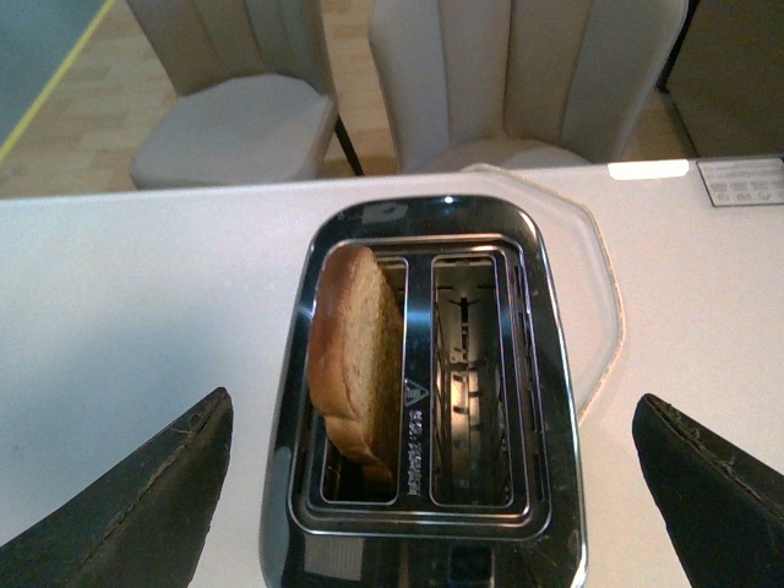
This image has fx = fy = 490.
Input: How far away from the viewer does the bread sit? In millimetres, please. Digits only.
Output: 247
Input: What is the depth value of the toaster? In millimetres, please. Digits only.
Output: 254
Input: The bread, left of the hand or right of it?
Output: left
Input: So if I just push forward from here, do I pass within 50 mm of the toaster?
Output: no
